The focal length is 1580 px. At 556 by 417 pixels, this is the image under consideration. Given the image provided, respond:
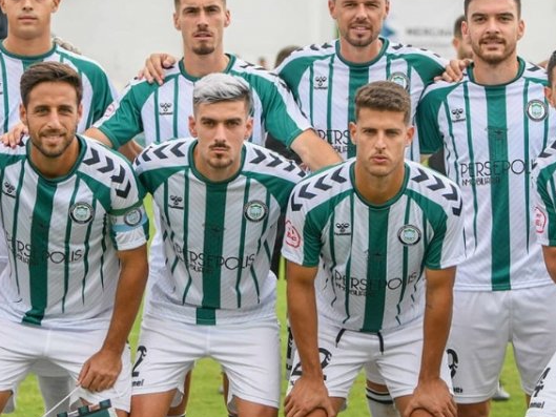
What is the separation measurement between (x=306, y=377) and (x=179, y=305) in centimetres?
61

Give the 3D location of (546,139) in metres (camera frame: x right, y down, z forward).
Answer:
(1.12, -0.29, 6.61)

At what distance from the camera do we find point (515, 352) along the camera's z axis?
268 inches

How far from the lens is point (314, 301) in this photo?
5.92 m

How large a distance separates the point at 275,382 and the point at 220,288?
0.42 m

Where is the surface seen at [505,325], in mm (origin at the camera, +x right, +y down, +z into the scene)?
(947, 486, 6601)

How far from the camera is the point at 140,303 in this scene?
596cm

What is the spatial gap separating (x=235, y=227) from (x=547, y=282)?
4.63 ft

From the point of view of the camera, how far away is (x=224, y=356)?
6062mm

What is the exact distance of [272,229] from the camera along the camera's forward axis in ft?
20.0

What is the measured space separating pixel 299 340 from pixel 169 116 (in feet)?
4.21

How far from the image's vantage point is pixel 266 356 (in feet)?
19.9

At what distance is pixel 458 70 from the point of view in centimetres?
664

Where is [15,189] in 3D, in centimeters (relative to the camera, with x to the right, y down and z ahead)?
(-99, -7, 596)

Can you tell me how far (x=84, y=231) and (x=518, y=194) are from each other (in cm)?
186

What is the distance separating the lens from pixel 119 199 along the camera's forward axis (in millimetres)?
5951

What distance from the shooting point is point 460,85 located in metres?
6.64

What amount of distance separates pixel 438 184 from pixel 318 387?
34.6 inches
